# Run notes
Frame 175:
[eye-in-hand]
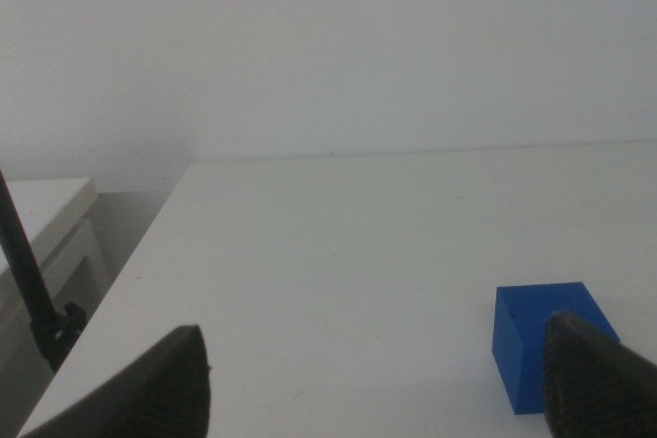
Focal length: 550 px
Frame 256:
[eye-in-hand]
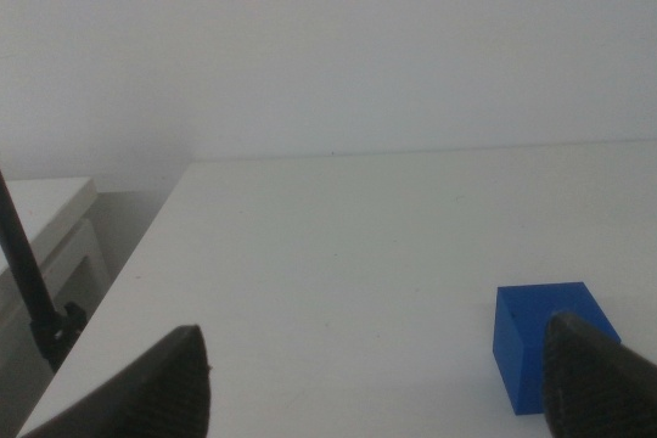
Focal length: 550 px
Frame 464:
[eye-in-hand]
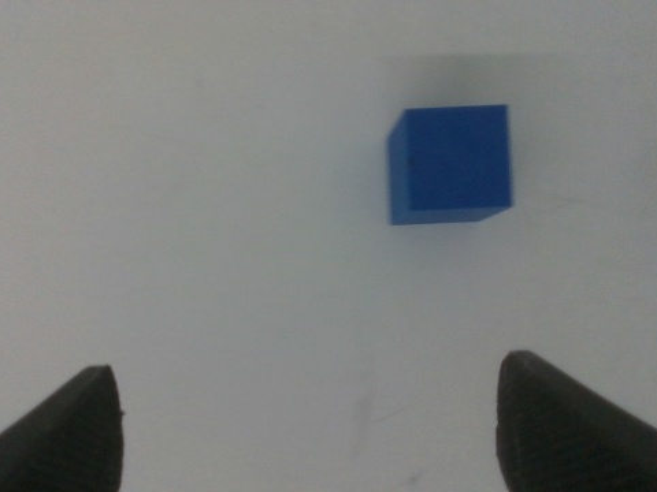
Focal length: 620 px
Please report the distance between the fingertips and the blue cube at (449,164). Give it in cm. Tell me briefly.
About 19.6 centimeters from the blue cube at (449,164).
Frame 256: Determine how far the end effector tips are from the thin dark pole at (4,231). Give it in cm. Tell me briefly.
Approximately 42.4 centimeters.
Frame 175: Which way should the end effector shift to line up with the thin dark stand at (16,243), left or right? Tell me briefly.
Easy: left.
